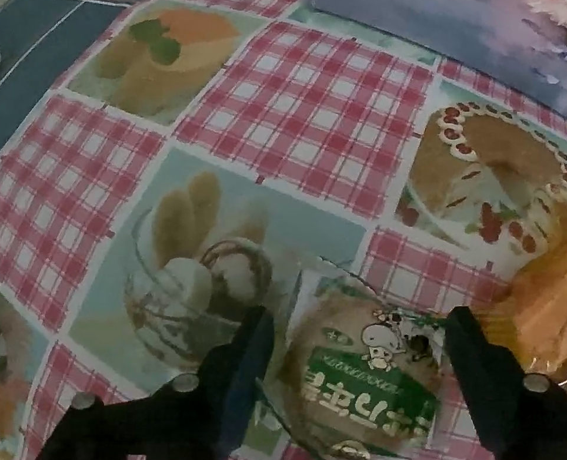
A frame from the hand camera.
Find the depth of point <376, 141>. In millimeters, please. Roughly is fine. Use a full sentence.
From where the picture was taken, point <376, 141> is about 187 mm away.
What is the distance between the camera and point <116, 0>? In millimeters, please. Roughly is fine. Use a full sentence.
The camera depth at point <116, 0> is 262 mm.
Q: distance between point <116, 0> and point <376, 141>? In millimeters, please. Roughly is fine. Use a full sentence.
The estimated distance from point <376, 141> to point <116, 0> is 280 mm.
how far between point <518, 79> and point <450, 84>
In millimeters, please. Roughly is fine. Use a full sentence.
Point <450, 84> lies at a distance from point <518, 79> of about 54 mm.
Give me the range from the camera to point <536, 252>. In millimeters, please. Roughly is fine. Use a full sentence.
Relative to the camera, point <536, 252> sits at a depth of 158 mm.
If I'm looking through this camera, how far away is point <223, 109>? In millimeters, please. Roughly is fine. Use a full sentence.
The depth of point <223, 109> is 199 mm.
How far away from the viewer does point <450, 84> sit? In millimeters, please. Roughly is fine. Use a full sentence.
From where the picture was taken, point <450, 84> is about 204 mm away.
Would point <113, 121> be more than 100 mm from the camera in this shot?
Yes
